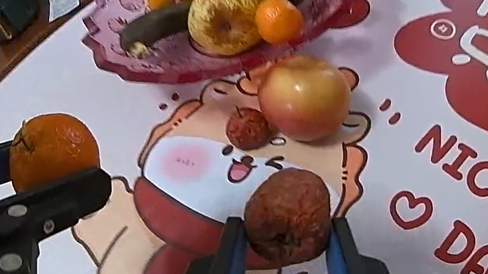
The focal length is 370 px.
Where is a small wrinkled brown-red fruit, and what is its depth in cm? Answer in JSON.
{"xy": [287, 216], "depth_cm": 10.6}
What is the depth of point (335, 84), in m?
0.25
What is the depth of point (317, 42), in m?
0.34
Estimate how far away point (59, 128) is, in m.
0.13
